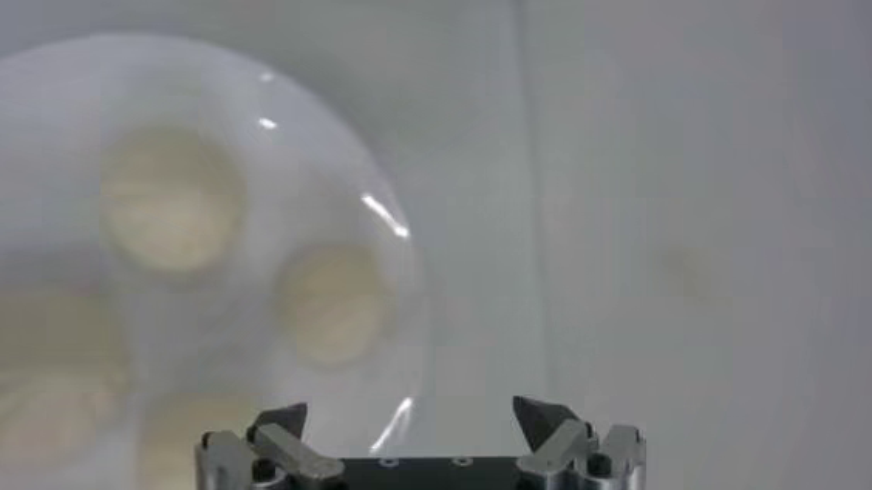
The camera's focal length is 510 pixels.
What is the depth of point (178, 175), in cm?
29.9
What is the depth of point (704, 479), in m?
0.43
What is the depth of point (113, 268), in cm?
27.4
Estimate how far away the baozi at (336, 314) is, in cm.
36.2
